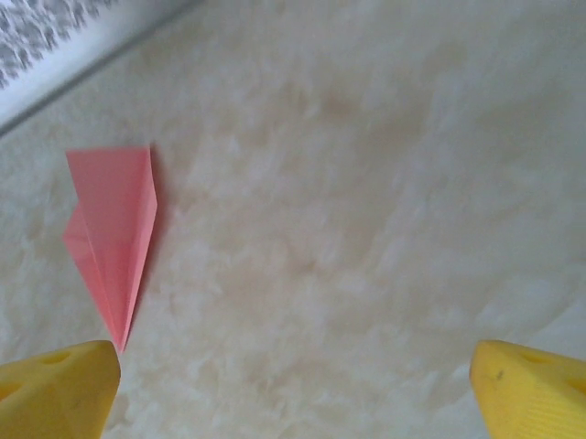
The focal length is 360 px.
- What is the distance between the camera and point x=100, y=414 (centimetres)? A rough figure will do. Leave out the unit.
= 9
- Point x=517, y=185 and point x=240, y=414: which of them is farther from the lens?
= point x=240, y=414
- I'd like the distance from the camera to point x=327, y=31. (in centimetres) A rough figure will do. Leave out the unit.
= 32
- Going by depth from the camera, is point x=41, y=283 the nearer one relative to point x=321, y=24?
= No.
- distance from camera to point x=439, y=42 (centimetres)? A rough figure will do. Leave out the unit.
= 26
- Could you work out the distance between point x=439, y=42 and point x=240, y=414 (centimetres)? A rough figure will do. Leave out the unit.
= 31
